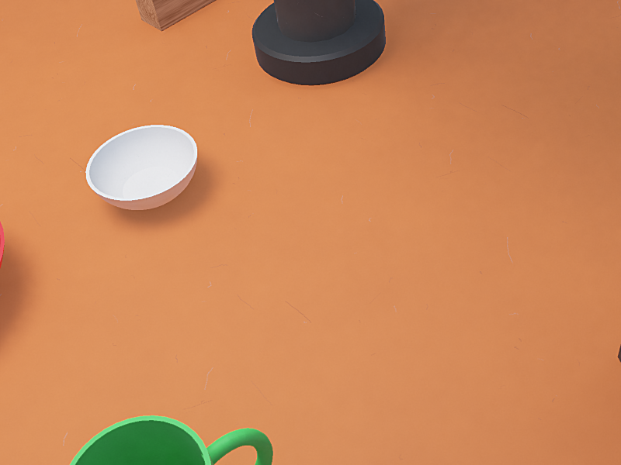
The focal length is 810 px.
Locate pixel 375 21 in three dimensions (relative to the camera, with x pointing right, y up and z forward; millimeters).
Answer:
(66, 217, 826)

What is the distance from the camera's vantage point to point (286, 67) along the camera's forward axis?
81.1cm

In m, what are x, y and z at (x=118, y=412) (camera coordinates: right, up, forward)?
(-0.138, -0.129, 0.578)

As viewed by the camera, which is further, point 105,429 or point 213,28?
point 213,28

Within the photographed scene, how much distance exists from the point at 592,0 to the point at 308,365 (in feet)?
1.767

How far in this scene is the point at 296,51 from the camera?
80.6 cm

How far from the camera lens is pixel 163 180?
0.742 metres

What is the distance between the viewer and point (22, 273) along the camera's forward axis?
68.8 cm

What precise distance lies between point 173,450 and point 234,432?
0.154 feet

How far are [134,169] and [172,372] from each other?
0.236 metres

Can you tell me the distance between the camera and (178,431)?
457 mm

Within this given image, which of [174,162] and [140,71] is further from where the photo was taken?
[140,71]

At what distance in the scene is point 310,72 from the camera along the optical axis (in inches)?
31.73

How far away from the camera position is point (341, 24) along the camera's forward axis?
81.0 cm

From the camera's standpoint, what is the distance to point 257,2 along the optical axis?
0.950 m

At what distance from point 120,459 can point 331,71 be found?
1.516 feet

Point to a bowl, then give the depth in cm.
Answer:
[143, 167], 75.7 cm

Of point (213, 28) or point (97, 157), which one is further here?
point (213, 28)
